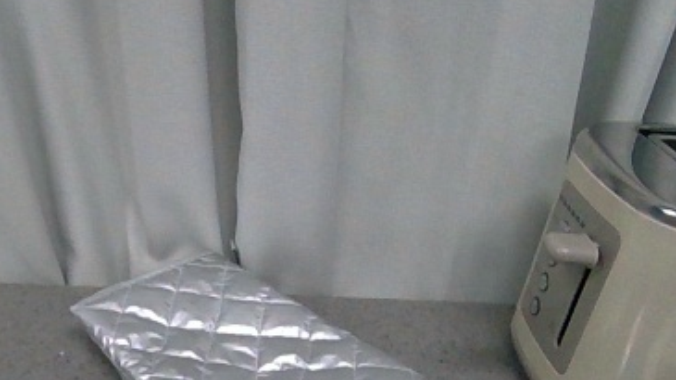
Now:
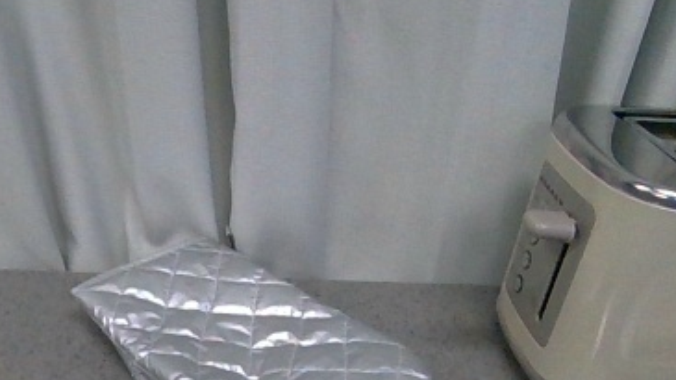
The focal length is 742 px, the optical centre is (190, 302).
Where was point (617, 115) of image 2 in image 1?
[642, 133]
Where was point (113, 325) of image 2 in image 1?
[114, 346]
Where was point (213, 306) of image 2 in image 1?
[218, 326]
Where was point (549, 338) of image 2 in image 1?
[568, 365]
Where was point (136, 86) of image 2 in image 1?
[139, 96]
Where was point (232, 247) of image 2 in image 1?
[237, 263]
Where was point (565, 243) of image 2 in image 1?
[588, 268]
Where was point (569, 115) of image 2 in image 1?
[591, 133]
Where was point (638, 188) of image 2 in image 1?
[665, 212]
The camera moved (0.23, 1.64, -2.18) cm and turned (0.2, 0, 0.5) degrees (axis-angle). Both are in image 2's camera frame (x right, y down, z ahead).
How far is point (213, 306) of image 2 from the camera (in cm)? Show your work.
Same point in image 1: (218, 326)
Lens distortion: small
Without the rotation = (218, 326) rotated by (-0.2, 0, -0.5) degrees = (218, 328)
Parallax in y = 328 − 306 = 22 px
Pixels from centre = 328 − 302 = 26 px
Depth = (focal length × move down − pixels from centre × move ahead) ÷ parallax = (742 × 1.64 − 26 × (-2.18)) ÷ 22 = (1216.88 − (-56.68)) ÷ 22 = 1273.56 ÷ 22 = 57.9 cm
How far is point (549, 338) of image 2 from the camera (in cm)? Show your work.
Same point in image 1: (568, 365)
Lens distortion: small
Without the rotation = (568, 365) rotated by (-0.2, 0, -0.5) degrees = (569, 364)
Parallax in y = 364 − 338 = 26 px
Pixels from centre = 364 − 302 = 62 px
Depth = (focal length × move down − pixels from centre × move ahead) ÷ parallax = (742 × 1.64 − 62 × (-2.18)) ÷ 26 = (1216.88 − (-135.16)) ÷ 26 = 1352.04 ÷ 26 = 52.0 cm
